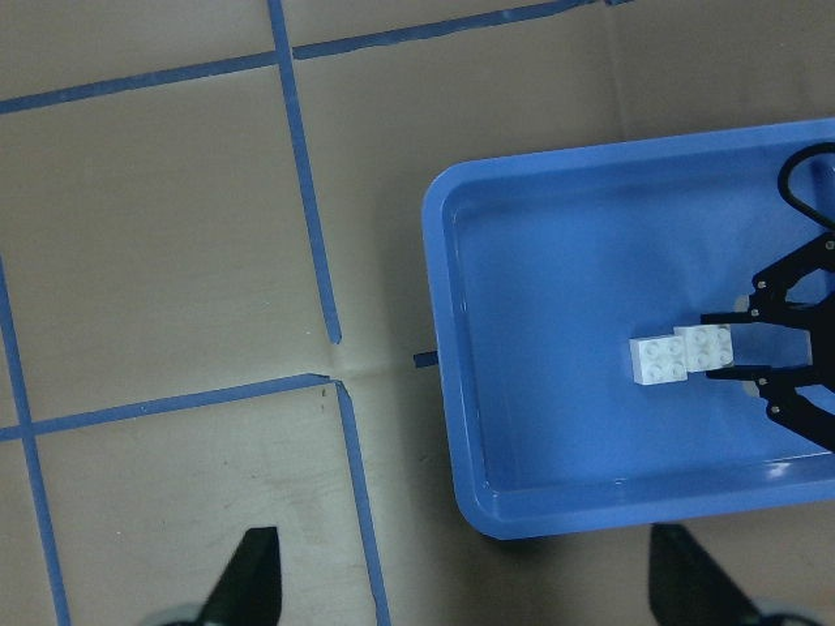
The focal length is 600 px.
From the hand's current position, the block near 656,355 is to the right.
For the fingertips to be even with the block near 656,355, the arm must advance 271 mm.
